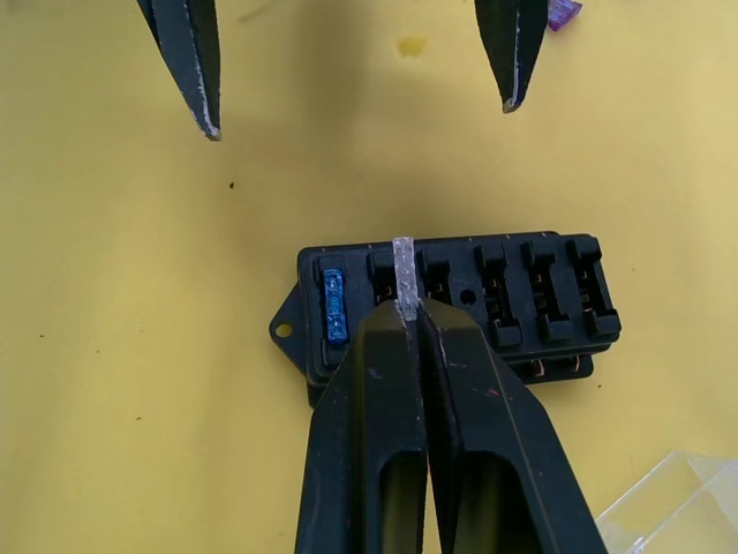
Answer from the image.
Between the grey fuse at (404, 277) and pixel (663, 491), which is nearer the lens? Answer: The grey fuse at (404, 277).
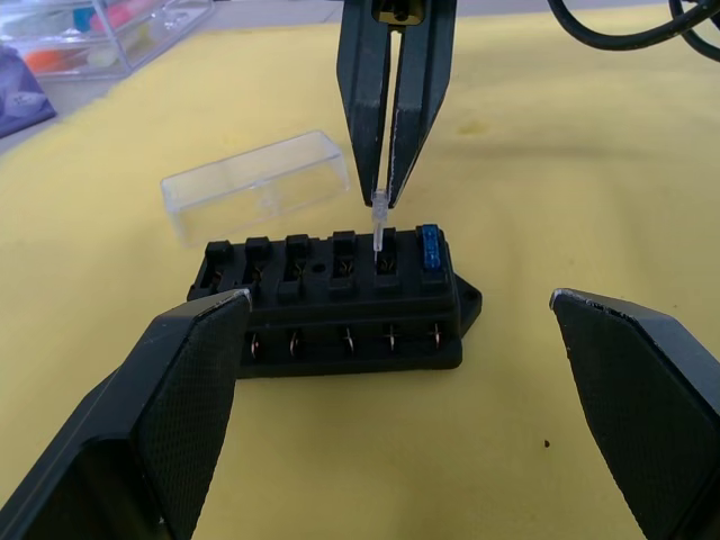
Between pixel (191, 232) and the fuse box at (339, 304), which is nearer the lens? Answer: The fuse box at (339, 304).
